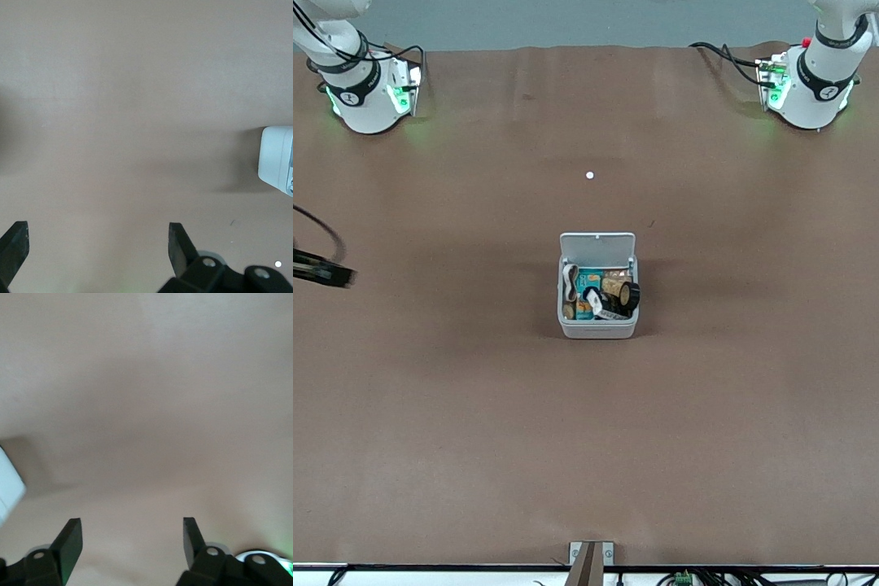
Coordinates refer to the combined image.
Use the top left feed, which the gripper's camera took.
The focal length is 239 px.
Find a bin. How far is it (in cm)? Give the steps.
Pixel: (281, 161)
Edges: (282, 125), (282, 191)
Span in the image = 191 - 125 = 66 px
True span ≈ 14.8 cm
Distance from the camera = focal length * true span / span in the image = 239 * 14.8 / 66 = 53.6 cm
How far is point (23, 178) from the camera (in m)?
0.628
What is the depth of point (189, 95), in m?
0.588
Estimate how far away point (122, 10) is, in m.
0.555
